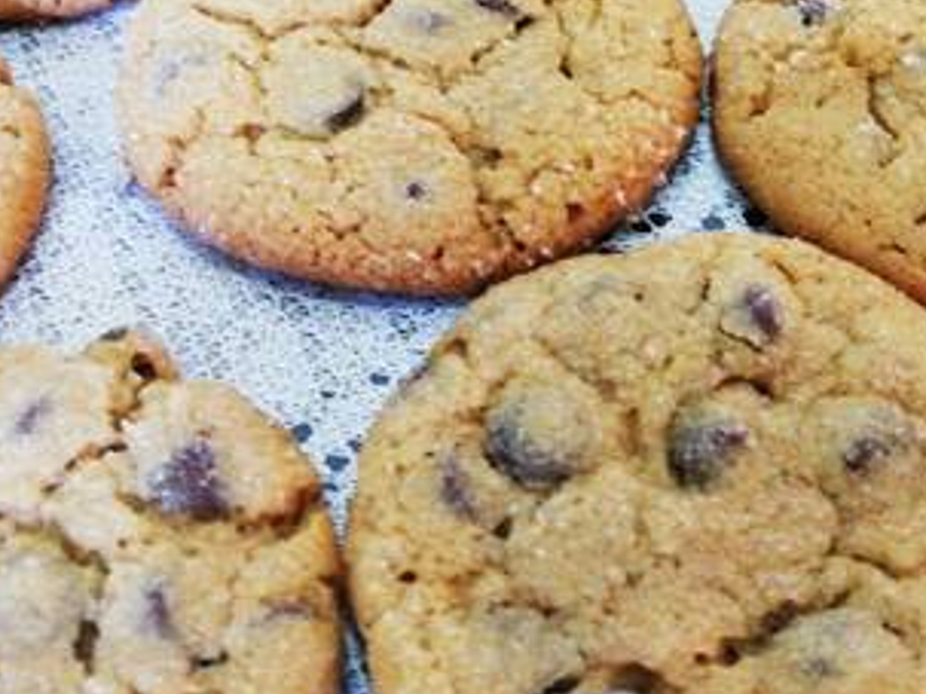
Give me the range from the camera to the chocolate chip cookie at column 411, row 77. In millimeters, please.

291 mm

